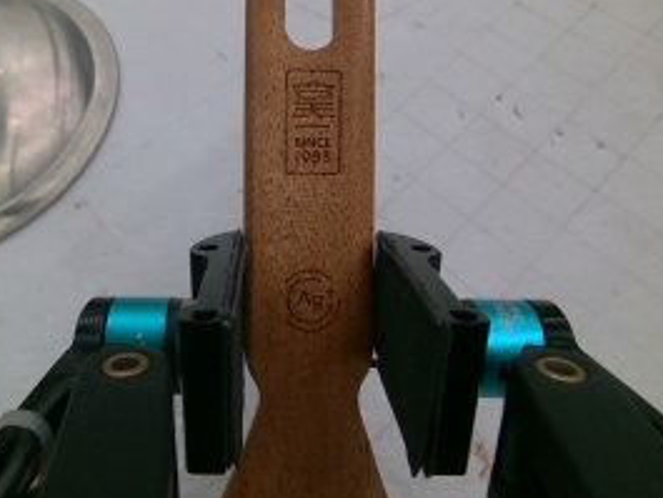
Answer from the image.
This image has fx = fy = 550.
in the picture how much farther away the surface at (504, 66) is than the surface at (349, 203)
Tell me briefly.
12.9 centimeters farther.

What depth does the camera see the surface at (589, 123) at? Tell me briefly.
Approximately 21.3 centimeters.

the camera and the surface at (21, 121) more than 40 centimeters apart? Answer yes or no.
No.

between the surface at (444, 66) and the surface at (63, 218) which is further from camera
Tell me briefly.
The surface at (444, 66) is the farther one.

How far from the camera would you say the surface at (624, 309) is? Tell me briefly.
18.1 centimeters from the camera.

What's the spatial distance between the surface at (624, 309) and the surface at (504, 66)? Tell me briefly.
About 10.2 centimeters, straight-line.

In the actual world, the surface at (444, 66) is how far from the surface at (63, 218)? Tell me briefly.
About 15.6 centimeters.

